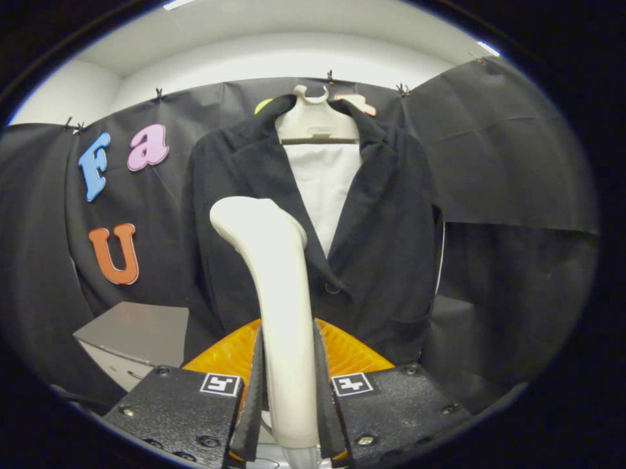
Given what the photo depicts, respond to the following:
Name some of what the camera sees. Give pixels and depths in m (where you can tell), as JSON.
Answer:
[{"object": "cream hanger", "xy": [315, 121]}, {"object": "grey box", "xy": [139, 335], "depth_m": 0.357}, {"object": "cream garment steamer", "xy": [276, 293]}, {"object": "dark jacket", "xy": [383, 241], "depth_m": 0.300}]

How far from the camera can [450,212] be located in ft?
2.27

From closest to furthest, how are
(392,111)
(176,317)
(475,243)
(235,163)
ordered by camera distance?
(235,163) → (176,317) → (475,243) → (392,111)

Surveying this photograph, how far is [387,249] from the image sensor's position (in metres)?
0.30

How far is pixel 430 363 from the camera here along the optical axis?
707mm

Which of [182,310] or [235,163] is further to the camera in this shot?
[182,310]

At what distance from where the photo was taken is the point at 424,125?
29.58 inches

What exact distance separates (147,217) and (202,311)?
1.982ft

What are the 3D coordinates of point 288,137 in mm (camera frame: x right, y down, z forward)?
(-34, -172, 298)

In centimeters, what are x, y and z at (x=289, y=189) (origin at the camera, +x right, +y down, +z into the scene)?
(-2.9, -6.6, 26.7)

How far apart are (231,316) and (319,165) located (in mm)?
284

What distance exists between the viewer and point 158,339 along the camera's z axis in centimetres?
36.9

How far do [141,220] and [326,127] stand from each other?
30.85 inches

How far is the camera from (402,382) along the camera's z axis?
6.0 cm

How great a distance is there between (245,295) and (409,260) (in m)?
0.25

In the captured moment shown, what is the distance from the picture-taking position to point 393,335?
1.025ft

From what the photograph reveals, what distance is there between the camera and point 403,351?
0.33m

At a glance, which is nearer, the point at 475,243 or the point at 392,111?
the point at 475,243
